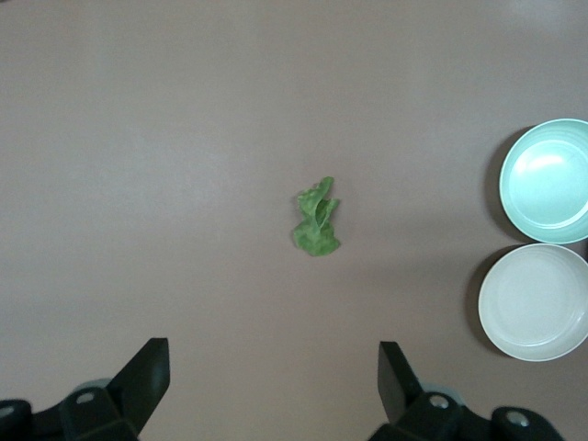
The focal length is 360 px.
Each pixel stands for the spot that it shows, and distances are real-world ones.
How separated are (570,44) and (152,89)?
0.677 metres

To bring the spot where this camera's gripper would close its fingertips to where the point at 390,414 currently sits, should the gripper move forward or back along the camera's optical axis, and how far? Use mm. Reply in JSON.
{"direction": "back", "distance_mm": 31}

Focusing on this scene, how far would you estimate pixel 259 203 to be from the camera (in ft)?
1.941

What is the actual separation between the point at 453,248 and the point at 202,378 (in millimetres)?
485

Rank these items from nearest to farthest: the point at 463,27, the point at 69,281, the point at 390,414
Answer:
the point at 390,414
the point at 463,27
the point at 69,281

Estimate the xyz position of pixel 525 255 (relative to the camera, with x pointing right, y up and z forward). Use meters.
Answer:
(0.380, -0.052, 0.586)

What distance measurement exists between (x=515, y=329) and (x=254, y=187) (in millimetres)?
499

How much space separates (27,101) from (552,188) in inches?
34.40

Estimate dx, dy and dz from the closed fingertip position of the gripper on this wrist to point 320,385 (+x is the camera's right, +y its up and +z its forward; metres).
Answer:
(0.051, -0.217, 0.452)

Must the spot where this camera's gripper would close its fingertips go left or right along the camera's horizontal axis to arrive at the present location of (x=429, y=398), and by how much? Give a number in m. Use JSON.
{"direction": "right", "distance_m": 0.051}

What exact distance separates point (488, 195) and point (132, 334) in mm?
648

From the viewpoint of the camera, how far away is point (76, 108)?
1.900 ft

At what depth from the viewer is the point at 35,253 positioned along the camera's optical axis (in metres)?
0.599

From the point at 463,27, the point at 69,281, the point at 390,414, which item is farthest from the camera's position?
the point at 69,281

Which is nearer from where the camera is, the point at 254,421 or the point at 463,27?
the point at 463,27

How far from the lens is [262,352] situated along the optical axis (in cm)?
61.2

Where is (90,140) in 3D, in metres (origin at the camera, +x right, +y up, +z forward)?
(-0.341, 0.139, 0.583)

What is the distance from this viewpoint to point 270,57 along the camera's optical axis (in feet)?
1.875

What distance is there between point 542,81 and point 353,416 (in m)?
0.646

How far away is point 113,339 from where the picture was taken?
611 millimetres

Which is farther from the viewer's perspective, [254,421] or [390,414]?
[254,421]

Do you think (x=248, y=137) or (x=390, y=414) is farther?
(x=248, y=137)

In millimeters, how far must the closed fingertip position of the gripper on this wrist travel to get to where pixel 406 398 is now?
68

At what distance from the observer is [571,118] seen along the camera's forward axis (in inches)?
22.76

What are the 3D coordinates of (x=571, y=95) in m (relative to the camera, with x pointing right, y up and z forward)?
(0.448, 0.211, 0.575)

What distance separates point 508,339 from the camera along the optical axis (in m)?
0.593

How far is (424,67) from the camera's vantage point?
1.877ft
